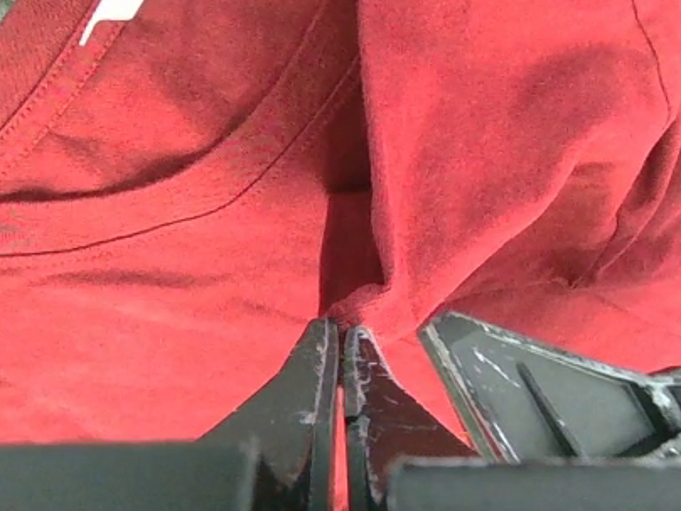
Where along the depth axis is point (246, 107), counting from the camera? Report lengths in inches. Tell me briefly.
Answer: Maybe 8.2 inches.
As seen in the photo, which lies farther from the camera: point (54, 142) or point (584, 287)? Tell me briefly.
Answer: Probably point (584, 287).
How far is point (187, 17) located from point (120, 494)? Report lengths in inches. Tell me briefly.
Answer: About 6.9 inches apart.
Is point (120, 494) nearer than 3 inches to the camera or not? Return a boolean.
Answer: True
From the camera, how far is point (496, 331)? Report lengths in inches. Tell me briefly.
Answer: Estimated at 9.9 inches.
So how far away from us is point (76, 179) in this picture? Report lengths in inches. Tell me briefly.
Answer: Roughly 7.8 inches.
